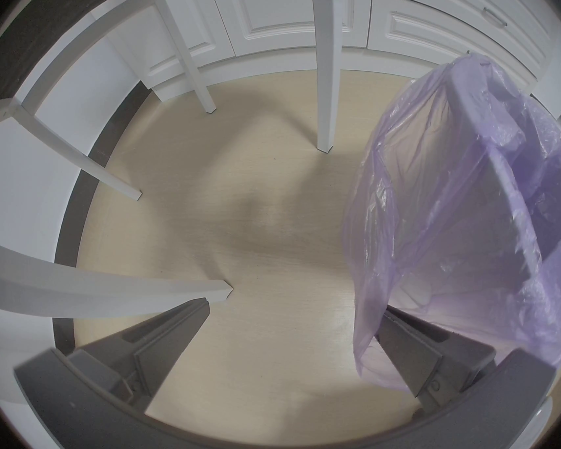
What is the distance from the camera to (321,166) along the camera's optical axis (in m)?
0.312

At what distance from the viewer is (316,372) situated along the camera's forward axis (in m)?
0.214

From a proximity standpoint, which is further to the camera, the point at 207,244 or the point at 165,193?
the point at 165,193

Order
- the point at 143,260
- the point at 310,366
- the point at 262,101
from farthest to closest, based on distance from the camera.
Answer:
the point at 262,101, the point at 143,260, the point at 310,366

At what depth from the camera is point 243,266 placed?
0.283 metres

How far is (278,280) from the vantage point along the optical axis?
0.267 m

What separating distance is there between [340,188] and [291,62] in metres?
0.473

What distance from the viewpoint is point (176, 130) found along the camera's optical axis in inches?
17.27

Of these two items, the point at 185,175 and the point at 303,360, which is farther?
the point at 185,175

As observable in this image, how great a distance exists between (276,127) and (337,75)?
0.207m

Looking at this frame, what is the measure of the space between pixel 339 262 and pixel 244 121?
396 mm

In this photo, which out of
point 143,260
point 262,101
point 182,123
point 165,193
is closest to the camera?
point 143,260

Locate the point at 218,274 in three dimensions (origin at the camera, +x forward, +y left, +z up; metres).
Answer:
(0.286, 0.110, -0.089)

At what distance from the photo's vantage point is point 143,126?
50.5 centimetres

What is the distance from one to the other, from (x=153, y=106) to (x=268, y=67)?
1.779 feet

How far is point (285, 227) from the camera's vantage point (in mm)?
289

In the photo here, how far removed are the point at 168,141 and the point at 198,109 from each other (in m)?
0.146

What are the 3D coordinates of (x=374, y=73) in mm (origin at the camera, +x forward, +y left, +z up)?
(388, -306, 494)

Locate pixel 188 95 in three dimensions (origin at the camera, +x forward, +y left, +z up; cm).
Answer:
(50.2, 35.6, 49.2)

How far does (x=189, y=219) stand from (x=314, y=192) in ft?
0.838

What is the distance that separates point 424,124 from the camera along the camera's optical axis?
28.7 centimetres

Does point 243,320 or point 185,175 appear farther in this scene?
point 185,175

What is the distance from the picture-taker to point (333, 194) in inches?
11.51
